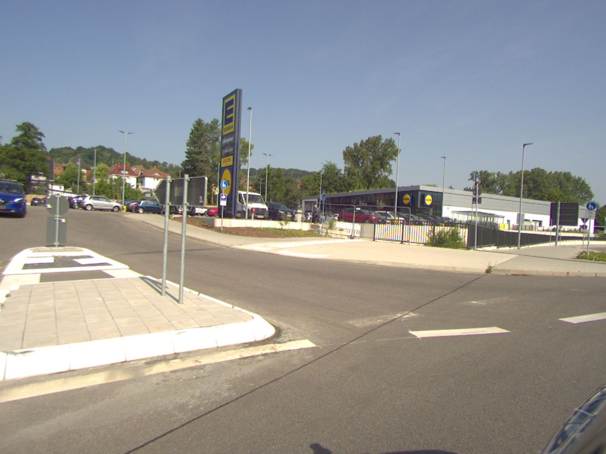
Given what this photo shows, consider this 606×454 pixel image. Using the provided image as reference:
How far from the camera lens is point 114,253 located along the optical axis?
37.1 feet

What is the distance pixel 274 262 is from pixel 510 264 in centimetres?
801

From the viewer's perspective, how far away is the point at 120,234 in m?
16.2

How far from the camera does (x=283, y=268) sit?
34.2 ft

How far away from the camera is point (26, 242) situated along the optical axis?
1206cm

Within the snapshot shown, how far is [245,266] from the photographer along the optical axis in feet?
34.3

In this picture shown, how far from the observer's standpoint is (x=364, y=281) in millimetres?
9193

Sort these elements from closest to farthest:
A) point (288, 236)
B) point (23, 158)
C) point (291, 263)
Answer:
point (291, 263) < point (288, 236) < point (23, 158)

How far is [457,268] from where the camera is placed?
12352 millimetres

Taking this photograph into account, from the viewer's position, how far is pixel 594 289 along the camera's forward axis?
371 inches

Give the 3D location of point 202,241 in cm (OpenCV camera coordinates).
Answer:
(-437, 59, 1624)

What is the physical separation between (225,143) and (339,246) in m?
12.2

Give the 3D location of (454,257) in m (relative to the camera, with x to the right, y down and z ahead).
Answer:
(5.75, 1.11, 14.73)

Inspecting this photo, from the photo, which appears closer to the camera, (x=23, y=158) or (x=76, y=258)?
(x=76, y=258)

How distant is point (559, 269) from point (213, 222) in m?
16.7

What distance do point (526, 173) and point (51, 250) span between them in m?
32.0

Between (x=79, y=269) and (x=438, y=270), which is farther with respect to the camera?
(x=438, y=270)

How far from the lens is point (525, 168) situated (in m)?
30.3

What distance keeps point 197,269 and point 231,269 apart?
0.90m

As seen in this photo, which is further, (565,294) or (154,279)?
(565,294)

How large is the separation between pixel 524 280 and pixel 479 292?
118 inches

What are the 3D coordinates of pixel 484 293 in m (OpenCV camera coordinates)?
(3.94, 1.38, 8.46)

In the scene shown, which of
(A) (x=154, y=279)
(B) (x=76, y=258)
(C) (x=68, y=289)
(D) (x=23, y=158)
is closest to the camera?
(C) (x=68, y=289)
